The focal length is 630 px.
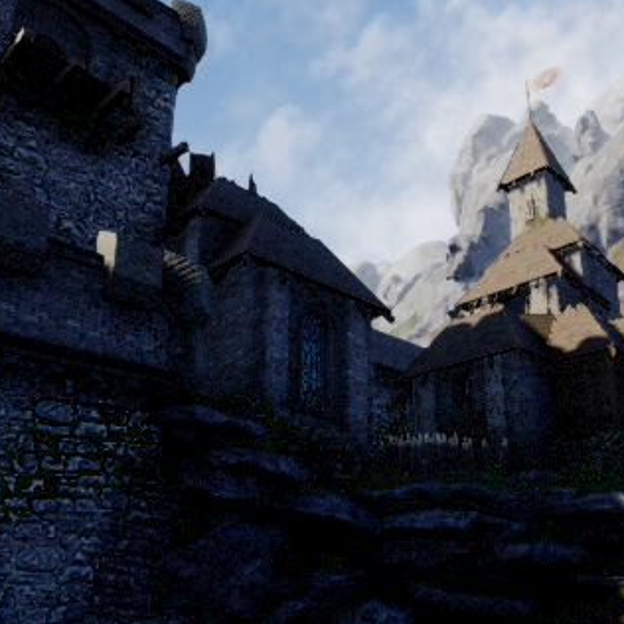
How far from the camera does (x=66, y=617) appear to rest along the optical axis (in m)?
15.4

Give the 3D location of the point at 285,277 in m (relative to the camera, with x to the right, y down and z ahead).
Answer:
(-0.76, -1.04, 22.42)

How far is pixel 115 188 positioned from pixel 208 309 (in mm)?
8827

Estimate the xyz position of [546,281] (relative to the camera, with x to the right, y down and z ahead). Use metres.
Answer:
(12.91, -1.61, 33.61)

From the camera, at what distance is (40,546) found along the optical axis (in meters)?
15.6

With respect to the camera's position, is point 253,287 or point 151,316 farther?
point 253,287

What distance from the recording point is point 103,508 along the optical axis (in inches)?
662

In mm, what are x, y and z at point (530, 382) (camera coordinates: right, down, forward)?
(9938, 3222, 27353)

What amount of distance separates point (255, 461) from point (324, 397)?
5.71 metres

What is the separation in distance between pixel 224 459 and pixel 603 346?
17891 mm

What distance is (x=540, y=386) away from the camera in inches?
1098

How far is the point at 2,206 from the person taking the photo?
16788 millimetres

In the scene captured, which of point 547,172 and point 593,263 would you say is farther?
point 547,172

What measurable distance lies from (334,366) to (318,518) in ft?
21.3

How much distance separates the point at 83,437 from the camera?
56.2ft

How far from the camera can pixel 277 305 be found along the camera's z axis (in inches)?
882

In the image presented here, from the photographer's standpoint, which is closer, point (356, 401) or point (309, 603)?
point (309, 603)

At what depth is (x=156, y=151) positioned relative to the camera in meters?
28.6

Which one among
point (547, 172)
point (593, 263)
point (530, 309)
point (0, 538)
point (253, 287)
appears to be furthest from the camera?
point (547, 172)

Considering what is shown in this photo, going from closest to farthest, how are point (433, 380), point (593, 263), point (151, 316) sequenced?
point (151, 316)
point (433, 380)
point (593, 263)

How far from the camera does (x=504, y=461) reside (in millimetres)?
23392

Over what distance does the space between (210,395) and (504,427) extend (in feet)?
41.2

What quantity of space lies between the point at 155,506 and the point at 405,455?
32.0ft
